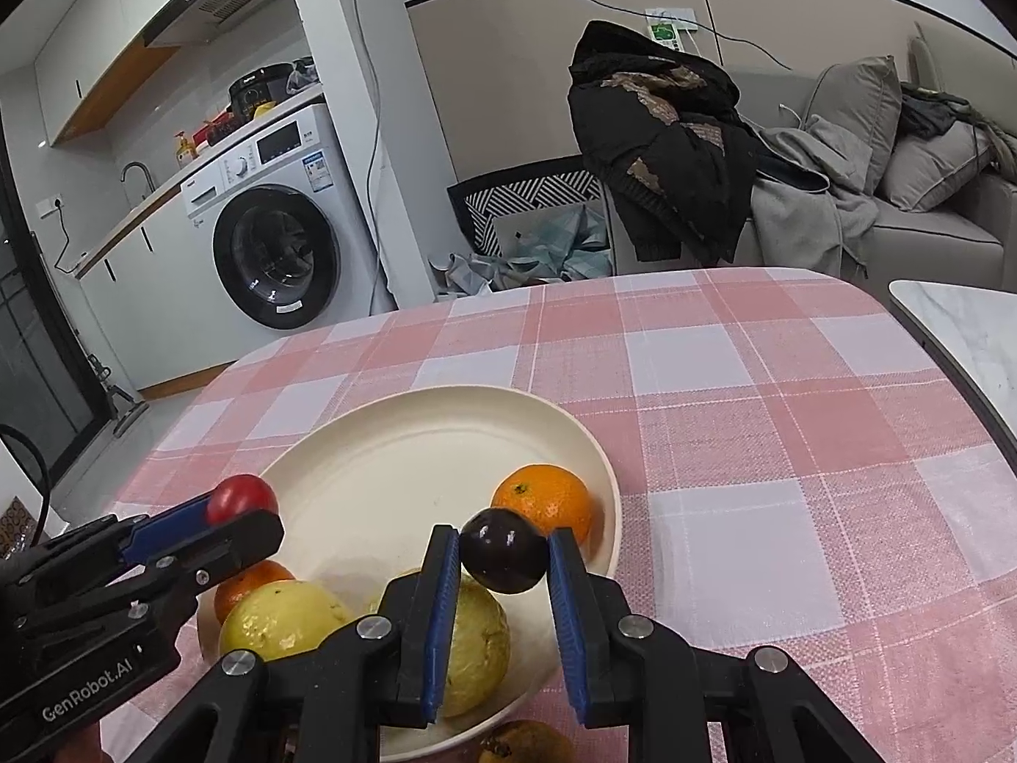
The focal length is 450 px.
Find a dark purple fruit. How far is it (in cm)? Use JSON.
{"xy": [502, 547], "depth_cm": 11.2}
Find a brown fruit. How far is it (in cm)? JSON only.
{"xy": [526, 759], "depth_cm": 10.0}
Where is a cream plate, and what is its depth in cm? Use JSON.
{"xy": [363, 490], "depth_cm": 23.6}
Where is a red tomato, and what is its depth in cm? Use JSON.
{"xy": [241, 494], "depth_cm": 14.4}
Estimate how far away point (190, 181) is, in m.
1.030
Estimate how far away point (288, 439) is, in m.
0.308
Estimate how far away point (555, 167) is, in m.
1.400
